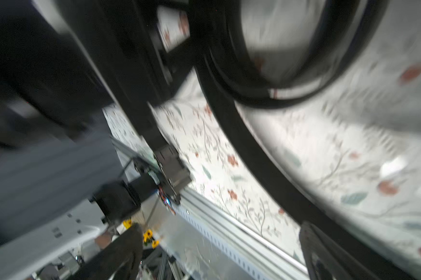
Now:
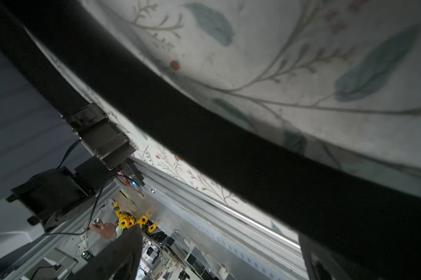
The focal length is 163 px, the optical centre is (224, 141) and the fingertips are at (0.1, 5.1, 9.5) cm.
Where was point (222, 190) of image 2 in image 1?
[262, 224]
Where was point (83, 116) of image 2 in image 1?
[165, 153]
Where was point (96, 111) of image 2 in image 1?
[172, 150]
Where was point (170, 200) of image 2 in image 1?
[202, 222]
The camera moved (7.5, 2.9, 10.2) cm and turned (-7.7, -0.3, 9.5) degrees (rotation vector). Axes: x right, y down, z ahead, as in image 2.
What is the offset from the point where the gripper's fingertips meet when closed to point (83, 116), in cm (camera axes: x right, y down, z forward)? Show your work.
Same point in image 1: (165, 153)
Lens distortion: small
Without the rotation = (165, 153) rotated by (7.7, 0.3, -9.5) degrees = (167, 141)
Shift in x = 167 − 83 = 84 px
Pixels from centre = 167 − 224 = -57 px
Depth = (focal length × move right − pixels from centre × move ahead) ÷ shift = (163 × 7.5 − (-57) × 10.2) ÷ 84 = (1222.5 − (-581.4)) ÷ 84 = 1803.9 ÷ 84 = 21.5 cm
Right of the camera ≈ -18.7 cm
Down from the camera ≈ -3.0 cm
From the fingertips = (right, down, depth) − fingertips = (-18.7, -3.0, 21.5) − (0.1, 5.1, 9.5) = (-18.8, -8.1, 12.0) cm
Between the fingers? no
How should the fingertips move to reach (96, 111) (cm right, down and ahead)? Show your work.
Same point in image 1: (172, 150)
Lens distortion: small
Without the rotation = (172, 150) rotated by (7.7, 0.3, -9.5) degrees = (173, 137)
Shift in x = 173 − 96 = 77 px
Pixels from centre = 173 − 224 = -51 px
Depth = (focal length × move right − pixels from centre × move ahead) ÷ shift = (163 × 7.5 − (-51) × 10.2) ÷ 77 = (1222.5 − (-520.2)) ÷ 77 = 1742.7 ÷ 77 = 22.6 cm
Right of the camera ≈ -17.8 cm
Down from the camera ≈ -4.0 cm
From the fingertips = (right, down, depth) − fingertips = (-17.8, -4.0, 22.6) − (0.1, 5.1, 9.5) = (-17.9, -9.1, 13.1) cm
Between the fingers? no
